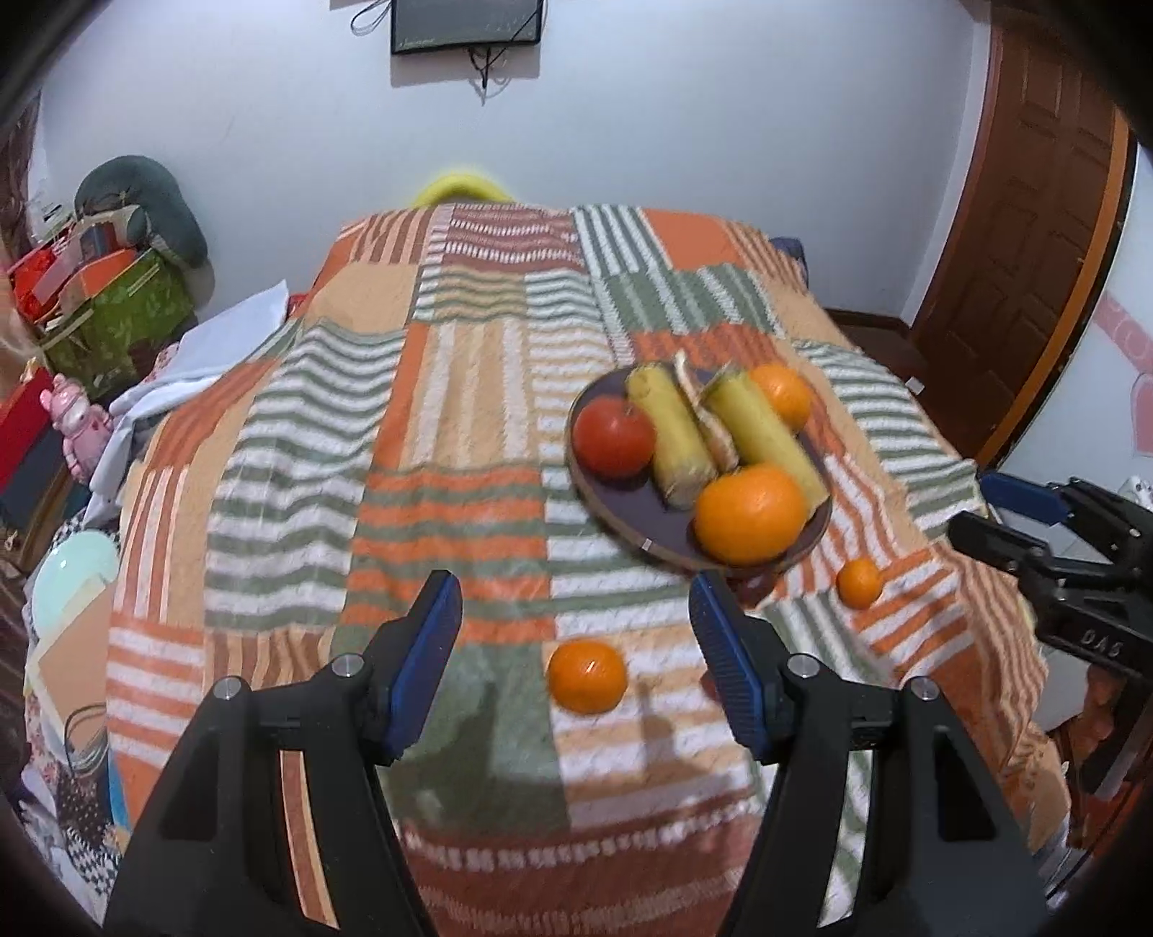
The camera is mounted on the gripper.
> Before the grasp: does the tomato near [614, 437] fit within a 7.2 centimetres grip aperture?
Yes
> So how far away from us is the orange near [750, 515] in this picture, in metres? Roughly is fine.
Approximately 0.21 metres
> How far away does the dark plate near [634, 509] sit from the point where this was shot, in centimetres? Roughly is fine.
Approximately 26 centimetres
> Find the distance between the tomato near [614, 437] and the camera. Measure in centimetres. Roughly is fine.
Approximately 25 centimetres
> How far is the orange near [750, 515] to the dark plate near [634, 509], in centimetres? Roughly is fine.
Approximately 7 centimetres
